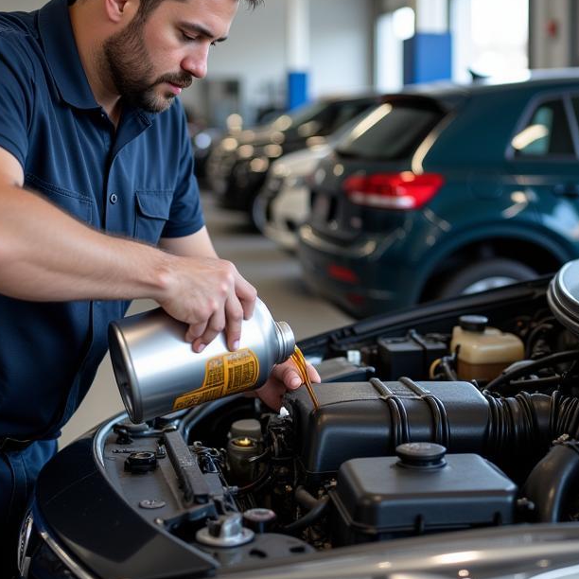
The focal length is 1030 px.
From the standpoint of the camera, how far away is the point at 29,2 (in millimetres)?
23148

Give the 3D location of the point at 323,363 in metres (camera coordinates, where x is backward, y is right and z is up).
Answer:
(-2.34, 0.08, -0.17)

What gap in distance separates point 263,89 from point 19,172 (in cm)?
2301

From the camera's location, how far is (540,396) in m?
1.96

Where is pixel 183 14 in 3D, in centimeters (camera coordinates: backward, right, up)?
(-178, -18, 48)

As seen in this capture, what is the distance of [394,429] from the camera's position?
1.82 meters

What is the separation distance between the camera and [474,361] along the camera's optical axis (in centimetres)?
242

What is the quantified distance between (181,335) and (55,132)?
1.54 feet

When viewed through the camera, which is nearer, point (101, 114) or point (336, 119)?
point (101, 114)

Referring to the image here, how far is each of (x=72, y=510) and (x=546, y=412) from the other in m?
0.87

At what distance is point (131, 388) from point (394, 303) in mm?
3358

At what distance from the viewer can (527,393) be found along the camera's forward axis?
203 centimetres

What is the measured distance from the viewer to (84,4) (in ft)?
6.16

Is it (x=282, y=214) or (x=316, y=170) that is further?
(x=282, y=214)

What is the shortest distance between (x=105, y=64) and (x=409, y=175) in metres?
3.24

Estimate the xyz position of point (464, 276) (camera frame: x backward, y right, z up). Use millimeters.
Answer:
(-4915, 841, 61)

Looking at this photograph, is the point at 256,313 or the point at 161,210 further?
the point at 161,210

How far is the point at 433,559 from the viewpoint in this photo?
1266 millimetres

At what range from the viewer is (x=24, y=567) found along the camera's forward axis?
1.68 meters

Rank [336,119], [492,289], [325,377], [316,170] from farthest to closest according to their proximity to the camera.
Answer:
[336,119]
[316,170]
[492,289]
[325,377]

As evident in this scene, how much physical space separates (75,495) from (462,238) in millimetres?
3444

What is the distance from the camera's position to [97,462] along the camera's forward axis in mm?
1825

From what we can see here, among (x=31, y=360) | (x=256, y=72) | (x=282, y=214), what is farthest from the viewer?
(x=256, y=72)
